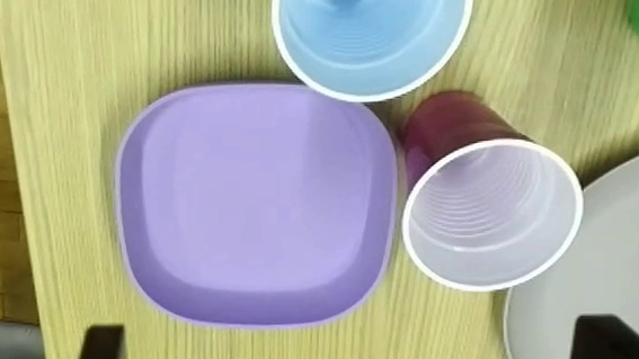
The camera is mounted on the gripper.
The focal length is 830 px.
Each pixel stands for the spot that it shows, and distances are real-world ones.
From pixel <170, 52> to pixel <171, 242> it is 137 mm.
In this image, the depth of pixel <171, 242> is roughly 586 mm.
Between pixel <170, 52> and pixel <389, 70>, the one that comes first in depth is pixel <389, 70>.
